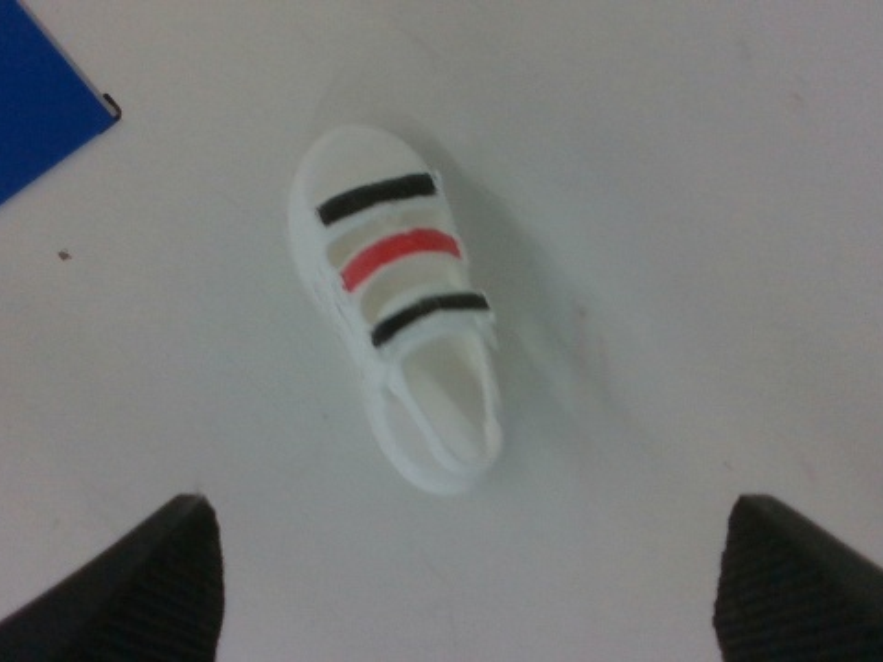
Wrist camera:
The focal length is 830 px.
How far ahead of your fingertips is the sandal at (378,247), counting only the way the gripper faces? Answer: 15.5 cm.
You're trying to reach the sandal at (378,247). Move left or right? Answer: Going by the photo, left.
